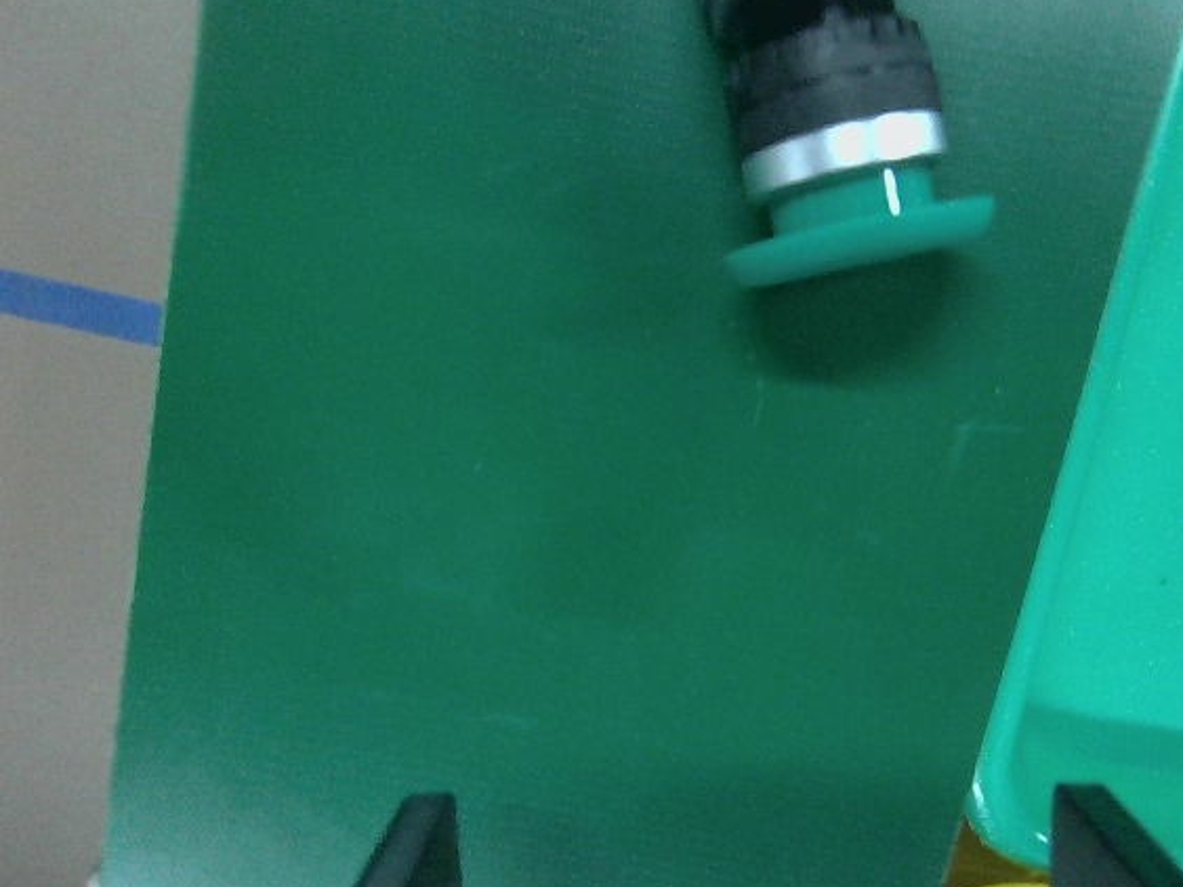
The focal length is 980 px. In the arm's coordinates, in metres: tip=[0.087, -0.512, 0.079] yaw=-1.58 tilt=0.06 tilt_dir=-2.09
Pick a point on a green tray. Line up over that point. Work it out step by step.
Green tray: pixel (1173, 675)
Where the gripper would land: (738, 771)
Error right in the picture: about 0.118 m
Error up in the picture: about -0.012 m (measured in the arm's xy plane; from this camera angle, the point appears above the landing spot)
Picture right, in the arm's axes = (cos(yaw), sin(yaw)) = (cos(-1.58), sin(-1.58)) = (-0.009, -1.000)
Picture up, in the arm's axes = (-sin(yaw), cos(yaw)) = (1.000, -0.009)
Move = error right * picture right + error up * picture up = 0.118 * (-0.009, -1.000) + (-0.012) * (1.000, -0.009) = (-0.013, -0.118) m
Target = tip + move = (0.087, -0.512) + (-0.013, -0.118) = (0.074, -0.630) m
Length of the move = sqrt((-0.013)^2 + (-0.118)^2) = 0.119 m
Lined up to begin with (within 0.02 m)? 0.119 >= 0.02, so no
